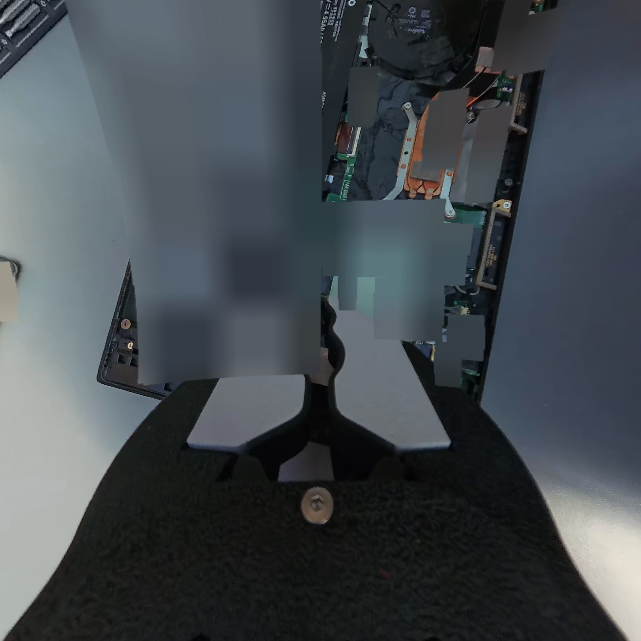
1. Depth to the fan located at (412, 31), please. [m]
0.16 meters
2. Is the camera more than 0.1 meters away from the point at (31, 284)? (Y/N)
Y
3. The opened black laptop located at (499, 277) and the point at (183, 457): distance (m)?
0.16 meters
